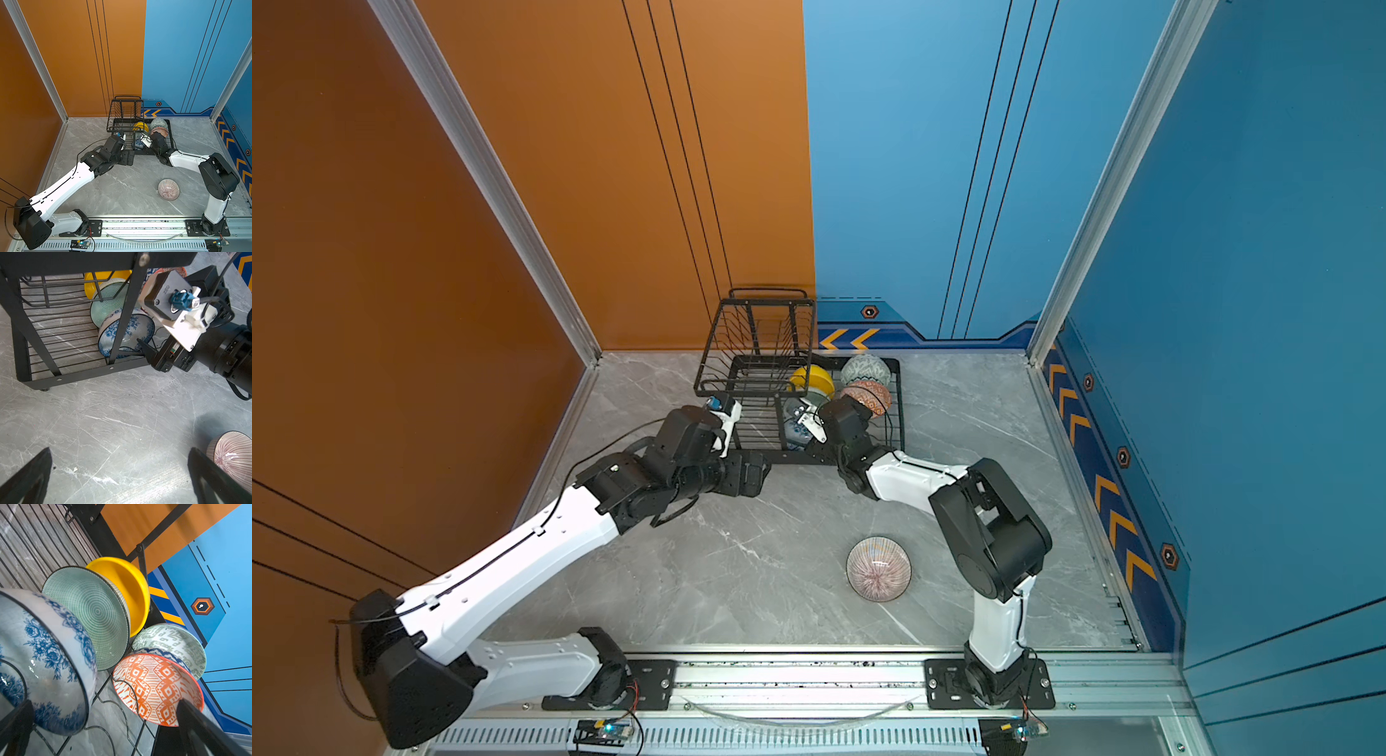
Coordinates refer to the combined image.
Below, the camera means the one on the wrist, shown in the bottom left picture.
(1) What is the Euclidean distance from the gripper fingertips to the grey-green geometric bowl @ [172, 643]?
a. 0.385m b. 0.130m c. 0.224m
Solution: c. 0.224m
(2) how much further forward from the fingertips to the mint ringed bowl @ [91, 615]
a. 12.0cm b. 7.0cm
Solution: a. 12.0cm
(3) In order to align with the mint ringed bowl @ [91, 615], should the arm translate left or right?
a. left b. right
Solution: a. left
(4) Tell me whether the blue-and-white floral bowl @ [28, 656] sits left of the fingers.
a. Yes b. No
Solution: a. Yes
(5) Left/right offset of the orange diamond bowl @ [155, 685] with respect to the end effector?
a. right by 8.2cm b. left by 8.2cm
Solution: a. right by 8.2cm
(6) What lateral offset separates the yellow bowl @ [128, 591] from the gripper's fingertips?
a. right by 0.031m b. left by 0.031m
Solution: a. right by 0.031m
